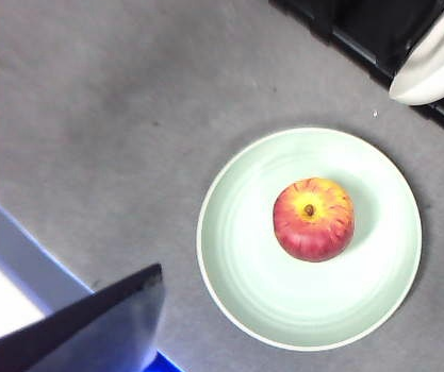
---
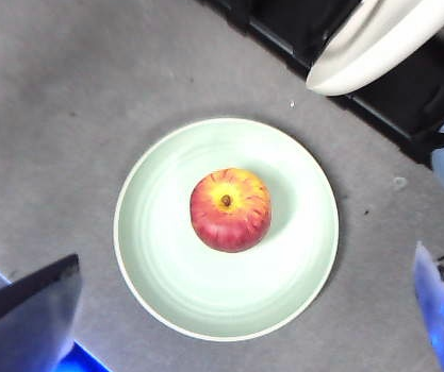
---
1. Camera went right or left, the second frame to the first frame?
left
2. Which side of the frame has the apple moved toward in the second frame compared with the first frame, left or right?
left
